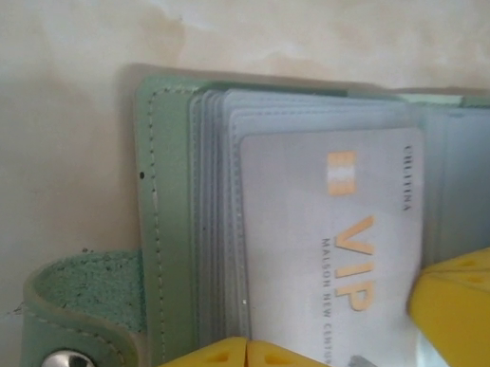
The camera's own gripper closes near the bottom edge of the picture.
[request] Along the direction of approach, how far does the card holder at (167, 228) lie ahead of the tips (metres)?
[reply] 0.011
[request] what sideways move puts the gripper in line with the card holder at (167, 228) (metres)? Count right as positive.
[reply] -0.019
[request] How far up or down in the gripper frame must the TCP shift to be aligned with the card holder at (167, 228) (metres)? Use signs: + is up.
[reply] 0.031
